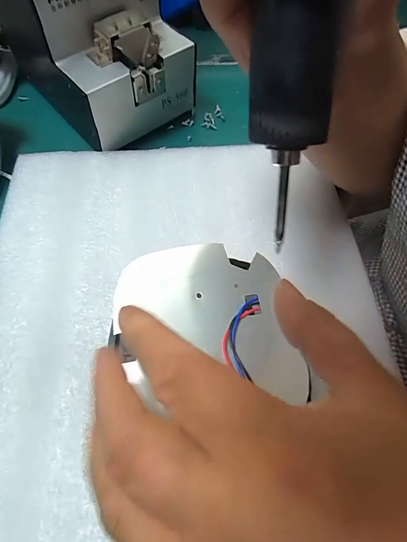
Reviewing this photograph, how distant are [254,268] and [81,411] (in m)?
0.149

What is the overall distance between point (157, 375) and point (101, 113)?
0.872ft

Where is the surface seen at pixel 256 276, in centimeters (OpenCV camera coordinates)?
(3.4, 0.2, 23.5)

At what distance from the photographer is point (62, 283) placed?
0.280 meters

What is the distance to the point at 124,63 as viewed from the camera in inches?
11.80

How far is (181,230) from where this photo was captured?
0.304 metres

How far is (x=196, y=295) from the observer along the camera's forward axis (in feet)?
0.754

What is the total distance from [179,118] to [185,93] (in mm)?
28

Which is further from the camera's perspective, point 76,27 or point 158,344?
point 76,27

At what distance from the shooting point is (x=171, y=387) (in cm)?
12.4

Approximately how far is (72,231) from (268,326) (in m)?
0.186

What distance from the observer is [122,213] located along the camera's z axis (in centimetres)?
31.2

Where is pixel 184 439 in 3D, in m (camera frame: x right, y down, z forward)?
(-0.006, 0.053, 0.119)

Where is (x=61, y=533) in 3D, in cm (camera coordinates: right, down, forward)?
(-8.1, 14.6, 21.3)

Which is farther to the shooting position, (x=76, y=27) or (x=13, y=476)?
(x=76, y=27)

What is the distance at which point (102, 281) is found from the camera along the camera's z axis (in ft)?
0.925

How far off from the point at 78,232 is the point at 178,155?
0.402ft

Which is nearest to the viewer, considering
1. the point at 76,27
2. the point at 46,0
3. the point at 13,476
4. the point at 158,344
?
the point at 158,344

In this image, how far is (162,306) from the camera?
226 millimetres

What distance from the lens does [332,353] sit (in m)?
0.140

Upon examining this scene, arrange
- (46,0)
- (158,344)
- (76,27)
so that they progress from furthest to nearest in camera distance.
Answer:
(76,27), (46,0), (158,344)

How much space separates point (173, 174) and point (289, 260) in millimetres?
137

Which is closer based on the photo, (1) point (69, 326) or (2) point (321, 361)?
(2) point (321, 361)
